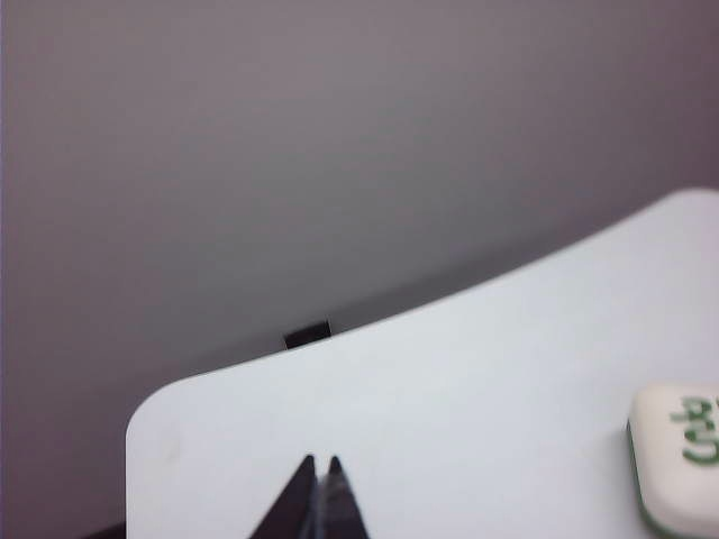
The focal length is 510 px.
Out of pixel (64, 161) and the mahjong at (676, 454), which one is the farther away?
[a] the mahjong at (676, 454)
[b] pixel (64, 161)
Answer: b
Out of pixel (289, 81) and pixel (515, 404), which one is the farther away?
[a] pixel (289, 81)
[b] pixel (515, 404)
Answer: a
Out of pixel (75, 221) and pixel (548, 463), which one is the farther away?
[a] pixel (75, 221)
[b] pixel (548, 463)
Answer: a
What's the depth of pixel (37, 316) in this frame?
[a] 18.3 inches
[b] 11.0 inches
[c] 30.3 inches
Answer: c
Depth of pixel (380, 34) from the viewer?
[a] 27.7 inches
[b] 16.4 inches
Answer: a
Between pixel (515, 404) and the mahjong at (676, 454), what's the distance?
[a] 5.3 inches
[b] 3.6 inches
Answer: a
